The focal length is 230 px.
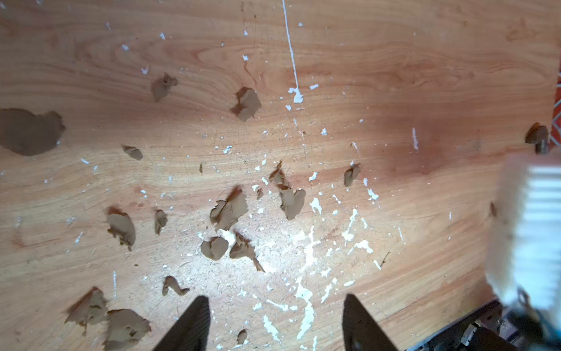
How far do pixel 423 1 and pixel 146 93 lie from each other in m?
0.32

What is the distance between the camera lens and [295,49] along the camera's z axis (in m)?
0.21

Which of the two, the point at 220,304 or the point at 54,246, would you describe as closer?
the point at 54,246

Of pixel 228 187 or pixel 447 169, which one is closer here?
pixel 228 187

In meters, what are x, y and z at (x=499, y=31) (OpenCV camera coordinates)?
(0.317, -0.195, 0.341)

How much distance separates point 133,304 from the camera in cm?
18.0

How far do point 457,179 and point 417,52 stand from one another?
185 mm

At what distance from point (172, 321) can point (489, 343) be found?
0.51m

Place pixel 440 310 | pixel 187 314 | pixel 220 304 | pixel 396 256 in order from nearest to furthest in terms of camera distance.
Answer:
pixel 187 314
pixel 220 304
pixel 396 256
pixel 440 310

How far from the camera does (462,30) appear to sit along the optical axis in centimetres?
30.8

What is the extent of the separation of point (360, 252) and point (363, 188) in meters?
0.07

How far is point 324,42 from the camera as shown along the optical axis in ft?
0.74

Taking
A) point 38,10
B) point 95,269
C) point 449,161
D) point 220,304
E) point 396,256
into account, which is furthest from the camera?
point 449,161

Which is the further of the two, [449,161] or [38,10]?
[449,161]

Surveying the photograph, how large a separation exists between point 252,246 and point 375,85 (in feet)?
0.69

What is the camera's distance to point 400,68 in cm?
26.9

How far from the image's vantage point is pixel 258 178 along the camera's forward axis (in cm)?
21.2

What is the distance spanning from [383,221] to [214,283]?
212 millimetres

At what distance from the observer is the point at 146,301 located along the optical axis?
18.3cm

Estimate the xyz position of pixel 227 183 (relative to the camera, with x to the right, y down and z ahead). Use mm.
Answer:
(-48, 7, 200)

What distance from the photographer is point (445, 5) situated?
288 mm

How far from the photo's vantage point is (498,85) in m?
0.36

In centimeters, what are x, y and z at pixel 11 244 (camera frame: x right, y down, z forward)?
(-18.0, 4.3, 14.4)
